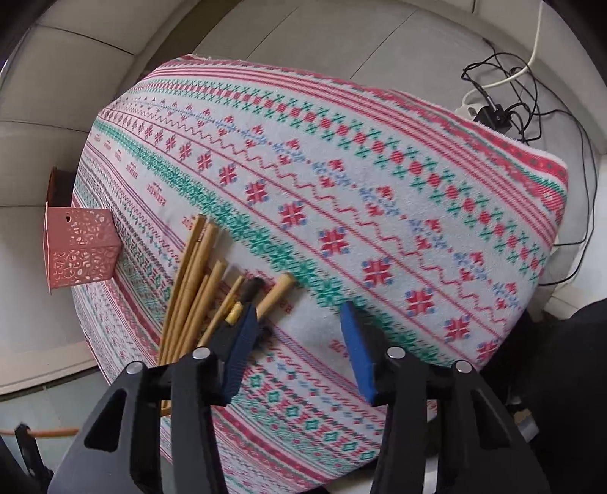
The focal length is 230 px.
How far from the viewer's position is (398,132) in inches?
4.10

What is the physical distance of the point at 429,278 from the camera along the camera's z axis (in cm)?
10.5

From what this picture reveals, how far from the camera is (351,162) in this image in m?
0.116

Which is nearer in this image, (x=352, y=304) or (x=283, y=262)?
(x=352, y=304)

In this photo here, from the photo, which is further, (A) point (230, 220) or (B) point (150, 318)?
(B) point (150, 318)

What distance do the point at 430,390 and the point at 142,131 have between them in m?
0.322

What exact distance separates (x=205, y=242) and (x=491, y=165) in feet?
0.599

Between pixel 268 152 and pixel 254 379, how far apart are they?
0.512 ft

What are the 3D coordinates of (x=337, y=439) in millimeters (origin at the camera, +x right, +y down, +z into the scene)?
(28, 138, 129)

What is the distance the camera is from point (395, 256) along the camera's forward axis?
11.1cm

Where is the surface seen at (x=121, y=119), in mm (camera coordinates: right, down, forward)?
(-266, -197, 231)

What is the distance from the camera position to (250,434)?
0.161m

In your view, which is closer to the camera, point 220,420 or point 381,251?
point 381,251

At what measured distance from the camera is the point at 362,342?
8.4cm

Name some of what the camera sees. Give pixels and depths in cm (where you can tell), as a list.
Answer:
- charger (493,114)
- striped patterned cloth (379,190): 11.1 cm
- pink holder (82,247)

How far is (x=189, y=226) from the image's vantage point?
0.165m

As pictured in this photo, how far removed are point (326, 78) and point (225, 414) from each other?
10.95 inches

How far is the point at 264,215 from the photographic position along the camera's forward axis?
139mm
